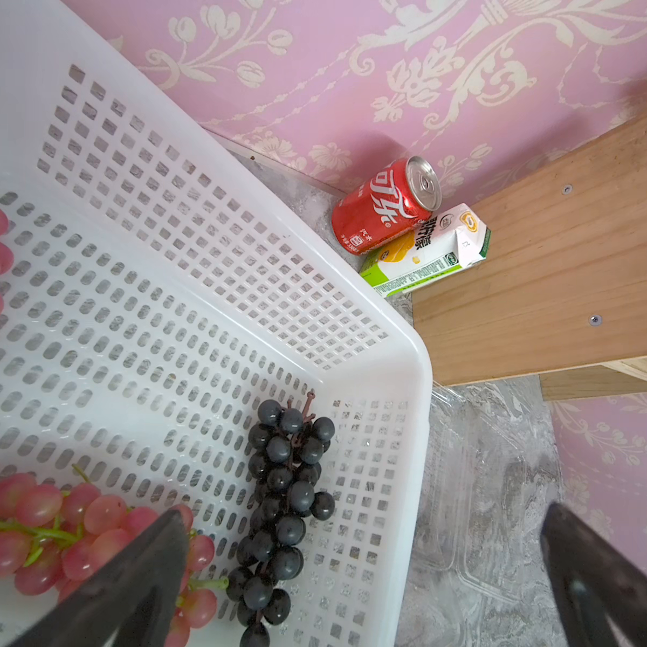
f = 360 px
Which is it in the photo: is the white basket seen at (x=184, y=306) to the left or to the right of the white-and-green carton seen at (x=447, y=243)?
Left

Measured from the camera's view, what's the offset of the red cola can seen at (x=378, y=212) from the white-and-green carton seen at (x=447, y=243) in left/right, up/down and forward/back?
Left 6.7 cm / up 3.1 cm / forward 0.7 cm

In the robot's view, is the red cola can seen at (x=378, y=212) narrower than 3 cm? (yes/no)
No

